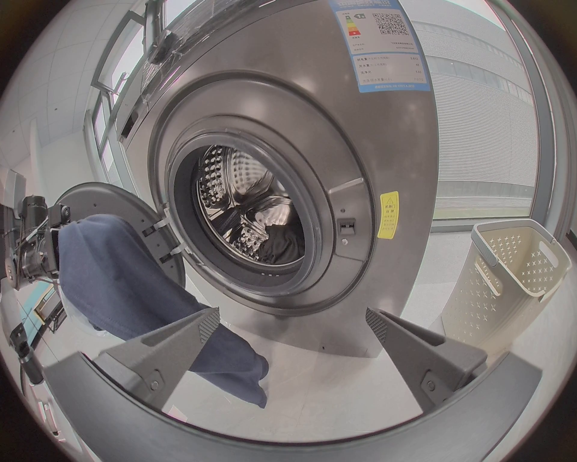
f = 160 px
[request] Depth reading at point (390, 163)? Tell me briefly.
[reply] From the lens, point (390, 163) is about 12.5 centimetres away.
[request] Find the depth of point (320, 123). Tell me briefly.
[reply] Looking through the camera, point (320, 123) is about 13.2 centimetres away.
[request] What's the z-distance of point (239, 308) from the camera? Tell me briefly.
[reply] Looking through the camera, point (239, 308) is about 42.1 centimetres away.
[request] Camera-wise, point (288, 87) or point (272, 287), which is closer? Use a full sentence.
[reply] In this photo, of point (288, 87) and point (272, 287), the one closer to the camera is point (288, 87).
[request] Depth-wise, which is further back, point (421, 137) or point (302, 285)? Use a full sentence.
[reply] Between point (302, 285) and point (421, 137), the one that lies farther from the camera is point (302, 285).
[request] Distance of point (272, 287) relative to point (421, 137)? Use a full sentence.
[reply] The real-world distance between point (421, 137) and point (272, 287) is approximately 32.7 centimetres.
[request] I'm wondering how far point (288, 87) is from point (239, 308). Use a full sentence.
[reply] In the real scene, point (239, 308) and point (288, 87) are separated by 49.7 centimetres, point to point.
